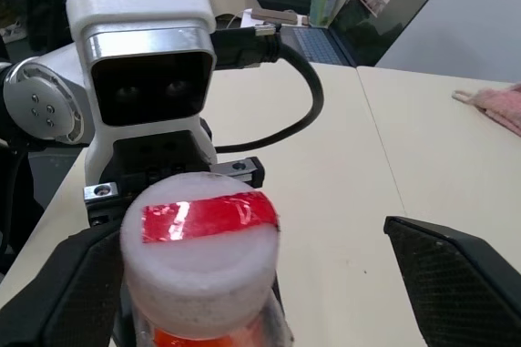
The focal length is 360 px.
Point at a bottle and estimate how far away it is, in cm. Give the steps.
Location: (199, 232)
Edges: (133, 304), (270, 287)
Apparent span = √((270 − 133)² + (304 − 287)²) = 138 px
Real span ≈ 3.6 cm
Depth = focal length × real span / apparent span = 360 × 3.6 / 138 = 9.4 cm
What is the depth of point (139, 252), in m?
0.087
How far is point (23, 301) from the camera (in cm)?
6.2
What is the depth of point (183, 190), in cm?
9.8
